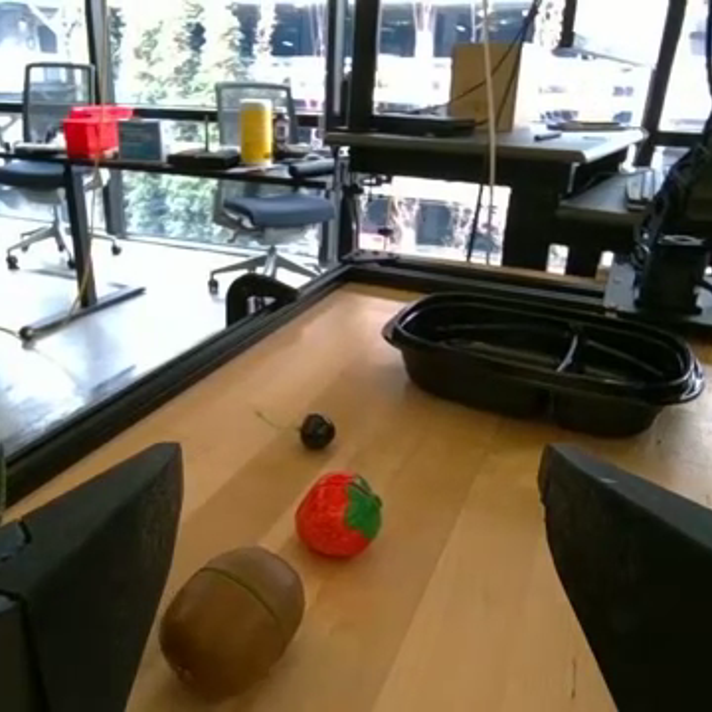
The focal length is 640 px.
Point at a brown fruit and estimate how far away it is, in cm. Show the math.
Location: (236, 610)
Endpoints: (187, 584), (279, 658)
Size in pixels = √((279 − 187)² + (658 − 584)²) = 118 px
Physical size ≈ 4.9 cm
Depth = focal length × physical size ÷ size in pixels = 640 × 4.9 ÷ 118 = 26.6 cm
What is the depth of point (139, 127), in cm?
224.1
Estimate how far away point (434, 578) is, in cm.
33.1
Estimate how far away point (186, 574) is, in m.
0.330
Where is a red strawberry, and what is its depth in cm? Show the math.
Location: (337, 513)
Endpoints: (309, 546), (369, 486)
Size in pixels = √((369 − 309)² + (546 − 486)²) = 85 px
Physical size ≈ 4.5 cm
Depth = focal length × physical size ÷ size in pixels = 640 × 4.5 ÷ 85 = 33.9 cm
